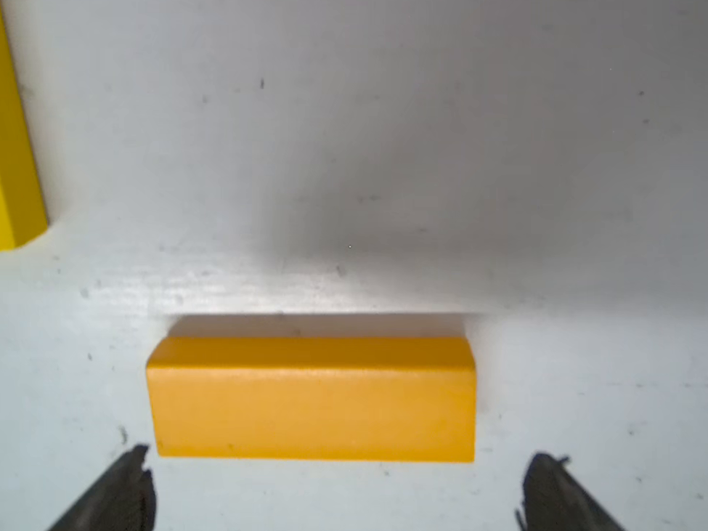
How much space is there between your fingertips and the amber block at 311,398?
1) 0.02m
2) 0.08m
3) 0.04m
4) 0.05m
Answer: 3
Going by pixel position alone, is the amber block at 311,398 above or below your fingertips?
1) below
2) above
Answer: 2
